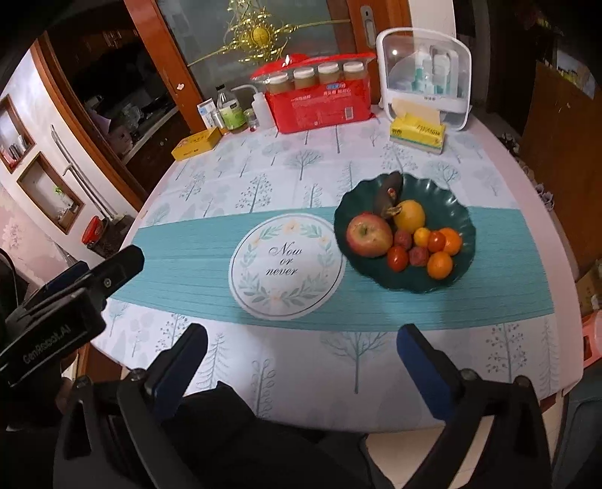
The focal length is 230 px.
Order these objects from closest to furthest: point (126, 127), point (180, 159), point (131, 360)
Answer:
point (131, 360)
point (180, 159)
point (126, 127)

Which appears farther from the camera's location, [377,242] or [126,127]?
[126,127]

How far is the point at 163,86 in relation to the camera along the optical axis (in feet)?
5.04

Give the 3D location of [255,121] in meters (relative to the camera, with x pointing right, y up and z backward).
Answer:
(-0.164, 0.486, -0.697)

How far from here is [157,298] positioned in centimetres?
40.8

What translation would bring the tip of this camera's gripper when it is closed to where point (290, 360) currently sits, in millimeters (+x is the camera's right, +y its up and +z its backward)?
(-17, -103, -167)

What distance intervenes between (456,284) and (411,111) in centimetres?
42.8

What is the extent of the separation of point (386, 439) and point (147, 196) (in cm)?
186.7

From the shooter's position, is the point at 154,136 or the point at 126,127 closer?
the point at 126,127

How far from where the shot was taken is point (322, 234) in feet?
1.29

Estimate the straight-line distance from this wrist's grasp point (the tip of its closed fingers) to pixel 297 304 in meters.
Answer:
0.21

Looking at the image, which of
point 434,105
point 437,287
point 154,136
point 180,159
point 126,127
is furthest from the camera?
point 154,136

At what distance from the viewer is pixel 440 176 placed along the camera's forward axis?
0.41 meters

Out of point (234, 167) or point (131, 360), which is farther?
point (234, 167)

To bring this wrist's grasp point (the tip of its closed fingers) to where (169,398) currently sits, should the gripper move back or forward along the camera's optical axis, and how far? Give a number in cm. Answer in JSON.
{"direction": "back", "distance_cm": 5.9}

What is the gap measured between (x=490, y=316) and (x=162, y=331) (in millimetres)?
560

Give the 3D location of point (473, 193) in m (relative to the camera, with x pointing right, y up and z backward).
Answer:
(0.357, 0.137, -0.364)

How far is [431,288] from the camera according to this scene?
274 millimetres

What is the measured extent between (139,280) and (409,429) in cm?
60.1

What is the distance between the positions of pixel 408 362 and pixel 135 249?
0.17 metres

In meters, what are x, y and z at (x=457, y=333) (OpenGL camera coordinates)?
(0.217, -0.103, -0.254)

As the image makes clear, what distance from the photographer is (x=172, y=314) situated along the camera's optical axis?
14.90 inches

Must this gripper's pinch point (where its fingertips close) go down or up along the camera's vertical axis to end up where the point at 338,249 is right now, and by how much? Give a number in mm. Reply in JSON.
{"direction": "up", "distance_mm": 51}

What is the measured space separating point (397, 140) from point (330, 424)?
599 mm

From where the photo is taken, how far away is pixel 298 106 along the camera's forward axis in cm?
52.8

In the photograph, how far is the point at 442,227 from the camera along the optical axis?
1.105 feet

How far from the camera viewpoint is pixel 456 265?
28.6cm
